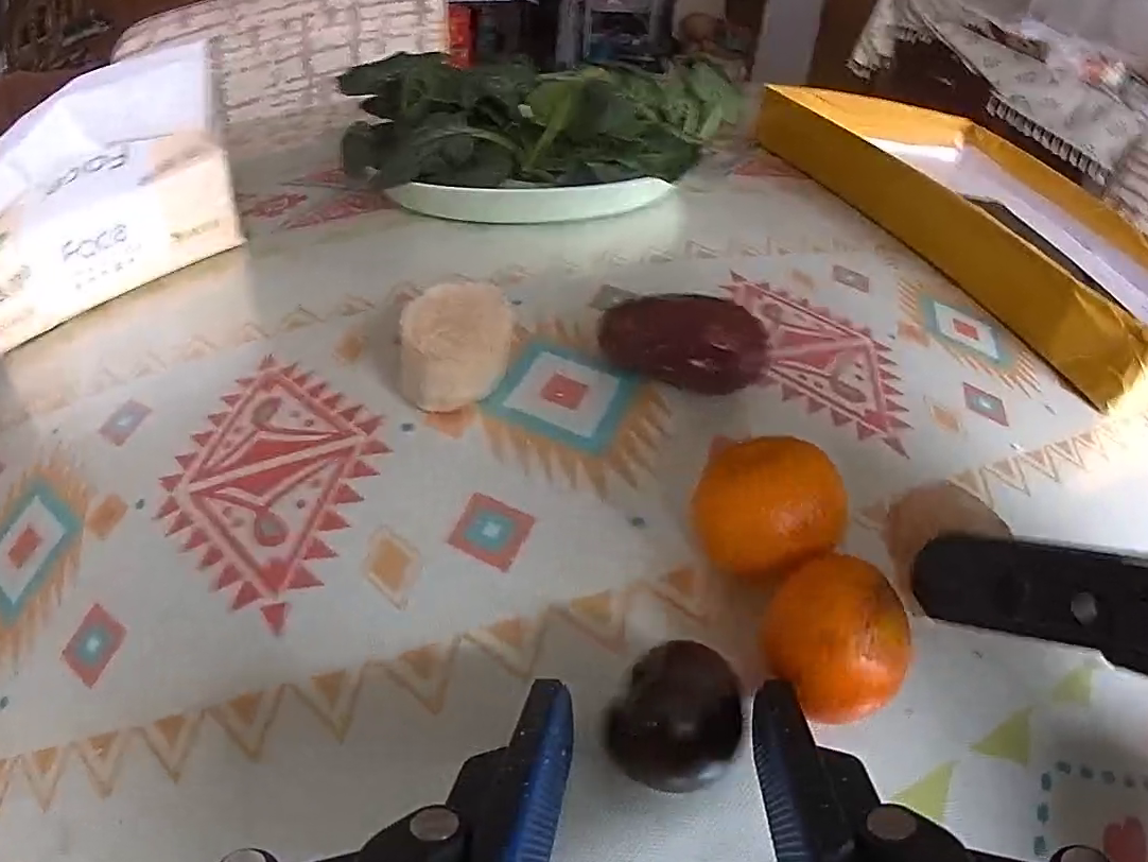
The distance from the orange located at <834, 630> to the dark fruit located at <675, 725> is 0.035m.
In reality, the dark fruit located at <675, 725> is 0.023m wide.
